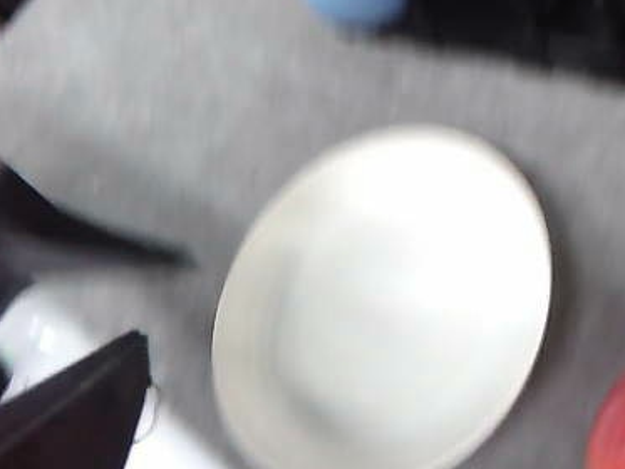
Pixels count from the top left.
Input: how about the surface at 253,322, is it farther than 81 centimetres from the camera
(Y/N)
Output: N
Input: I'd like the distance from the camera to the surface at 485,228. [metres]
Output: 0.402 metres
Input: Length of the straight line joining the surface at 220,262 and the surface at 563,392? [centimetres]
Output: 24.8 centimetres
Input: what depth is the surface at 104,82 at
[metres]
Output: 0.691 metres
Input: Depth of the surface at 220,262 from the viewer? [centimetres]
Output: 51.2 centimetres
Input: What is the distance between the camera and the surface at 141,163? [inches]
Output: 23.9 inches
